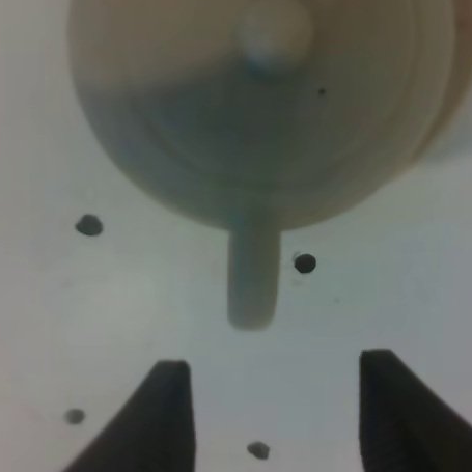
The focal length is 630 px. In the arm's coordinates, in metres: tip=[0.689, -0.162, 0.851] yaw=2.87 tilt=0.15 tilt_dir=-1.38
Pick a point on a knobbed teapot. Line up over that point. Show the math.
Knobbed teapot: pixel (265, 110)
Where the gripper would land: (263, 244)
Offset right in the picture ≈ -0.001 m
Offset up in the picture ≈ 0.044 m
Picture right, in the arm's axes = (cos(yaw), sin(yaw)) = (cos(2.87), sin(2.87)) = (-0.963, 0.268)
Picture up, in the arm's axes = (-sin(yaw), cos(yaw)) = (-0.268, -0.963)
Move = offset right · picture right + offset up · picture up = -0.001 · (-0.963, 0.268) + 0.044 · (-0.268, -0.963) = (-0.011, -0.043) m
Goal = tip + move = (0.689, -0.162) + (-0.011, -0.043) = (0.678, -0.205) m
Distance to move = √((-0.011)² + (-0.043)²) = 0.044 m
Lined up already (within 0.02 m)? 0.044 ≥ 0.02, so no
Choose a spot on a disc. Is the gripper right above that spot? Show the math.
Disc: pixel (468, 67)
Where the gripper would land: (263, 244)
Offset right in the picture ≈ 0.060 m
Offset up in the picture ≈ 0.056 m
Picture right, in the arm's axes = (cos(yaw), sin(yaw)) = (cos(2.87), sin(2.87)) = (-0.963, 0.268)
Picture up, in the arm's axes = (-sin(yaw), cos(yaw)) = (-0.268, -0.963)
Move = offset right · picture right + offset up · picture up = 0.060 · (-0.963, 0.268) + 0.056 · (-0.268, -0.963) = (-0.073, -0.038) m
Goal = tip + move = (0.689, -0.162) + (-0.073, -0.038) = (0.616, -0.200) m
Distance to move = √((-0.073)² + (-0.038)²) = 0.082 m
Lined up (within 0.02 m)? 0.082 ≥ 0.02, so no
